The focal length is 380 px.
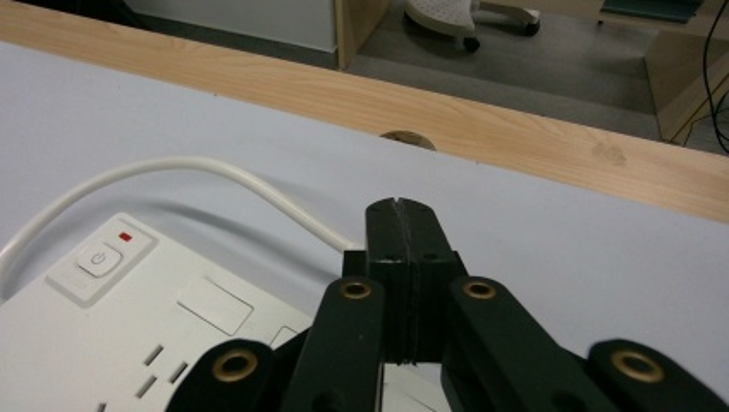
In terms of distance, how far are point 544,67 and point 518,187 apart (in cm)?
158.9

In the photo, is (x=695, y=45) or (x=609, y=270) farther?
(x=695, y=45)

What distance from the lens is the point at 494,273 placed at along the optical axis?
0.192 meters

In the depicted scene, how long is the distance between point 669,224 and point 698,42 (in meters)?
1.512

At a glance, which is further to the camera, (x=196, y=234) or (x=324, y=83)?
(x=324, y=83)

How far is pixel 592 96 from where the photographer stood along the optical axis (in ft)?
4.683

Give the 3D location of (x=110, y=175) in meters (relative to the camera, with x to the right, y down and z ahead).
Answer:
(-0.134, -0.016, 0.197)

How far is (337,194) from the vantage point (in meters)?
0.225

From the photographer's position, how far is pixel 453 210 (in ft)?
0.717

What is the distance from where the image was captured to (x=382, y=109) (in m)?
0.316

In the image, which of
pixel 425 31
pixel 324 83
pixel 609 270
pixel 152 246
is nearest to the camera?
pixel 152 246

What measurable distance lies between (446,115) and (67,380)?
28.5 cm

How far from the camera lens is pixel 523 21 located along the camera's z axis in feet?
5.578

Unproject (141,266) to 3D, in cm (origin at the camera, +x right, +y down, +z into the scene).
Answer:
(-9.7, 2.7, 16.3)

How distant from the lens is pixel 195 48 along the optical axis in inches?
14.61

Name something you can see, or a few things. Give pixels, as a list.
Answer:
- cable [196,163]

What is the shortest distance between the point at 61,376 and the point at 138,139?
166 mm

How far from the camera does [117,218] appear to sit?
0.178 m
